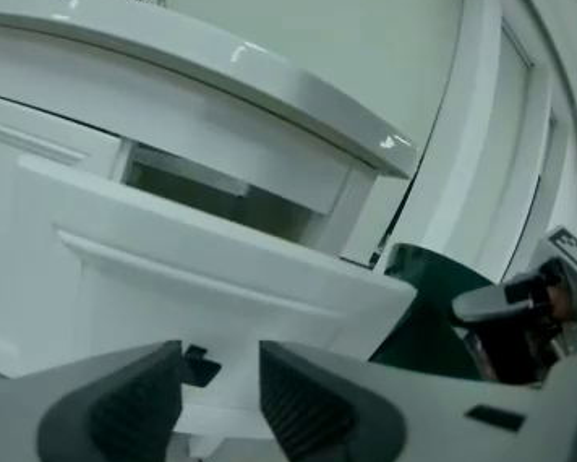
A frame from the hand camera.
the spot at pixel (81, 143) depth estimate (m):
0.204
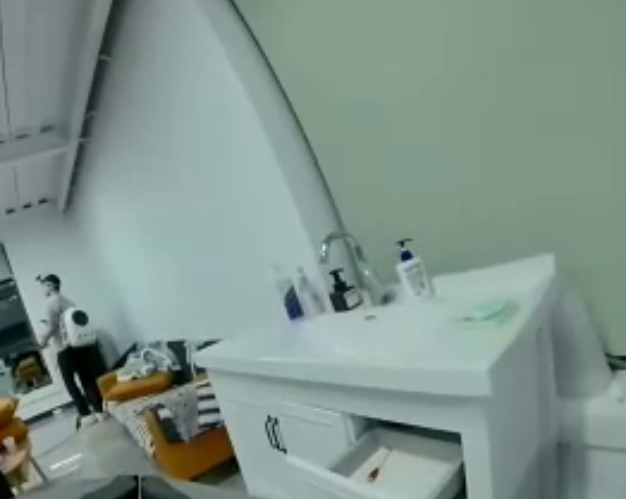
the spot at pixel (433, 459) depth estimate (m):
0.735
